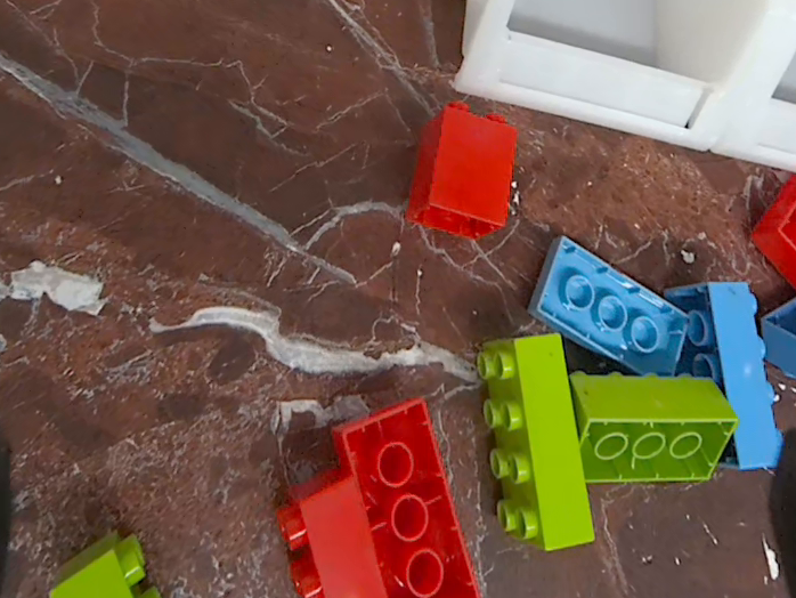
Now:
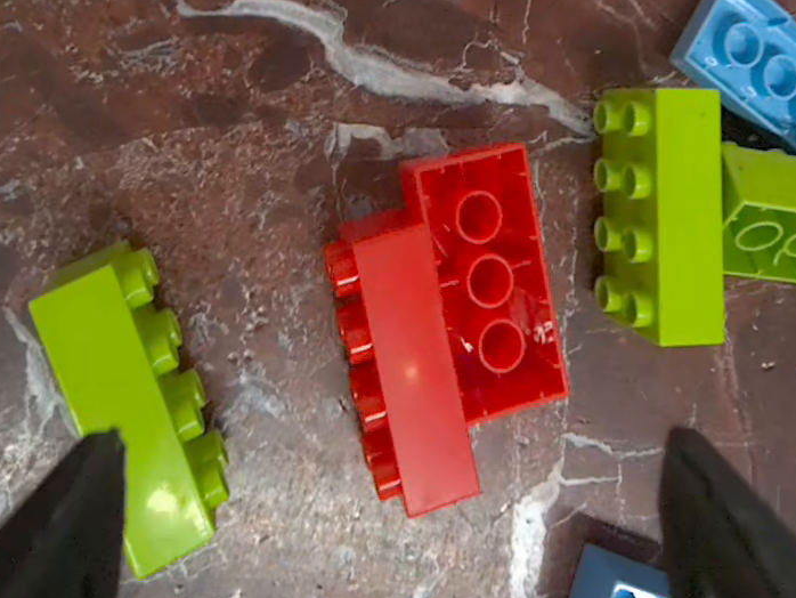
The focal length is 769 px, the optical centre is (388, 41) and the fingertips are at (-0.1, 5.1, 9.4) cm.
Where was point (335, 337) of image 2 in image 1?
[291, 591]
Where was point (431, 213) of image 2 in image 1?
[358, 467]
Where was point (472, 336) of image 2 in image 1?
[400, 568]
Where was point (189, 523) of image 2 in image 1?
out of view
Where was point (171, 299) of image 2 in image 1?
[155, 578]
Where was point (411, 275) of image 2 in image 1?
[347, 522]
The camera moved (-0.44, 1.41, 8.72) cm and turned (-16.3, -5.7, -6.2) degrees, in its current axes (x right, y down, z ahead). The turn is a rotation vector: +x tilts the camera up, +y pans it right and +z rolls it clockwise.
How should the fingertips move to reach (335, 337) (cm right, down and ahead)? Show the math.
In image 1: (291, 591)
Lens distortion: small, but non-square pixels can throw off triangulation
Estimated depth ≈ 21.7 cm
Right of the camera ≈ -1.5 cm
Down from the camera ≈ 7.8 cm
Offset = (right, down, depth) - fingertips = (-1.5, 7.8, 21.7) - (-0.1, 5.1, 9.4) = (-1.4, 2.7, 12.3) cm
Between the fingers? no
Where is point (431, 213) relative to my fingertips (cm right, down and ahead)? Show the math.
In image 1: (358, 467)
Lens distortion: small, but non-square pixels can throw off triangulation
Estimated depth ≈ 21.0 cm
Right of the camera ≈ 1.2 cm
Down from the camera ≈ 4.4 cm
Offset = (right, down, depth) - fingertips = (1.2, 4.4, 21.0) - (-0.1, 5.1, 9.4) = (1.3, -0.7, 11.6) cm
Between the fingers? no
